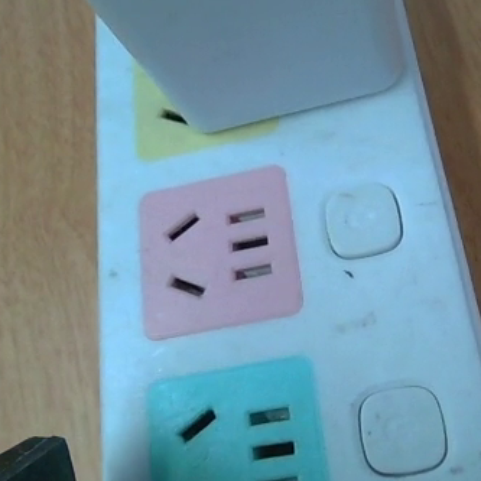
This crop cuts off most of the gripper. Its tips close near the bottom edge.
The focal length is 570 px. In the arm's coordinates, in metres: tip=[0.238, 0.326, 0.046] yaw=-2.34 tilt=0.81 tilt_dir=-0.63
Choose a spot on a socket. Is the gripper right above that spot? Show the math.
Socket: pixel (240, 465)
Spot straight below the gripper: (330, 468)
Gap right in the picture ≈ -0.017 m
Gap up in the picture ≈ 0.000 m
Picture right, in the arm's axes = (cos(yaw), sin(yaw)) = (cos(-2.34), sin(-2.34)) = (-0.696, -0.718)
Picture up, in the arm's axes = (-sin(yaw), cos(yaw)) = (0.718, -0.696)
Move = gap right × picture right + gap up × picture up = -0.017 × (-0.696, -0.718) + 0.000 × (0.718, -0.696) = (0.012, 0.012) m
Goal = tip + move = (0.238, 0.326) + (0.012, 0.012) = (0.250, 0.338) m
Distance to move = √(0.012² + 0.012²) = 0.017 m
Lined up (within 0.02 m)? 0.017 < 0.02, so yes
